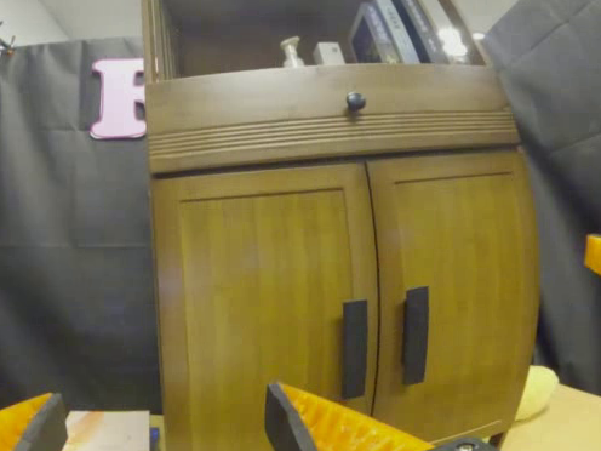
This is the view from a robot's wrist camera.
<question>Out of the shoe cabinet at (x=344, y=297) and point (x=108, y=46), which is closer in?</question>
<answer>the shoe cabinet at (x=344, y=297)</answer>
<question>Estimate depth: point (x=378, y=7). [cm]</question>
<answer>77.5 cm</answer>
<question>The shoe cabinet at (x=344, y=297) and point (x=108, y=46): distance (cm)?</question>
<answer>128.7 cm</answer>
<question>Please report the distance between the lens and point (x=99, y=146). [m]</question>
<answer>1.069 m</answer>
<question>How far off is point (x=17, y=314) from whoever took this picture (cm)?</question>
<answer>91.2 cm</answer>
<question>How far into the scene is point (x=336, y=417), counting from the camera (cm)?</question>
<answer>12.5 cm</answer>
